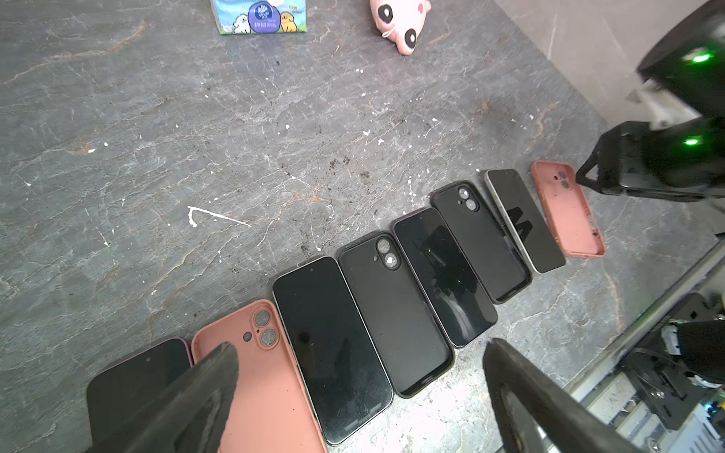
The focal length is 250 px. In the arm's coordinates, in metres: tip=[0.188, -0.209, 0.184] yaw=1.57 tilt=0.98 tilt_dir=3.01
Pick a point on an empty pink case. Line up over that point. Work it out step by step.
Empty pink case: at (266, 392)
Where the gripper would land: (325, 364)
Error right in the image ≈ -0.049 m
Error up in the image ≈ -0.020 m
Image right, in the arm's axes = (cos(yaw), sin(yaw)) = (cos(1.57), sin(1.57)) = (0.001, 1.000)
Image up, in the arm's axes = (-sin(yaw), cos(yaw)) = (-1.000, 0.001)
Move = error right × image right + error up × image up = -0.049 × (0.001, 1.000) + (-0.020) × (-1.000, 0.001) = (0.020, -0.049) m
Target = tip + move = (0.188, -0.209) + (0.020, -0.049) = (0.208, -0.258) m
Distance to move = √(0.020² + (-0.049)²) = 0.053 m
Lined up before moving (within 0.02 m)? 0.053 ≥ 0.02, so no
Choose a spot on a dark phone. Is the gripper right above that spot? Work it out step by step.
Dark phone: at (133, 380)
Where the gripper would land: (325, 364)
Error right in the image ≈ -0.154 m
Error up in the image ≈ -0.010 m
Image right, in the arm's axes = (cos(yaw), sin(yaw)) = (cos(1.57), sin(1.57)) = (0.001, 1.000)
Image up, in the arm's axes = (-sin(yaw), cos(yaw)) = (-1.000, 0.001)
Move = error right × image right + error up × image up = -0.154 × (0.001, 1.000) + (-0.010) × (-1.000, 0.001) = (0.010, -0.154) m
Target = tip + move = (0.188, -0.209) + (0.010, -0.154) = (0.198, -0.363) m
Distance to move = √(0.010² + (-0.154)²) = 0.154 m
Lined up (within 0.02 m)? 0.154 ≥ 0.02, so no
